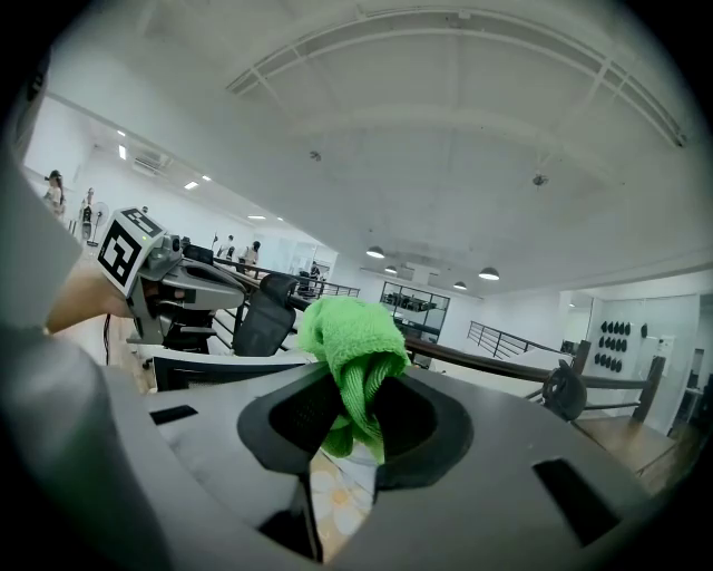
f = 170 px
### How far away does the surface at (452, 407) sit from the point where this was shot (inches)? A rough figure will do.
Estimated at 2in.

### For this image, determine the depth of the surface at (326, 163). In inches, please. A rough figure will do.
Somewhere near 101in.

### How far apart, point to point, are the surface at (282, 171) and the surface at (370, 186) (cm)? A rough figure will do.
Around 170cm.

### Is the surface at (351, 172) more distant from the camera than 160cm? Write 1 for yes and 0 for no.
1

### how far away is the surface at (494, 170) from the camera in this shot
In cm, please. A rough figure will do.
It's 200cm away.

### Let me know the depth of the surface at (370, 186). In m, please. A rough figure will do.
About 3.08m from the camera.

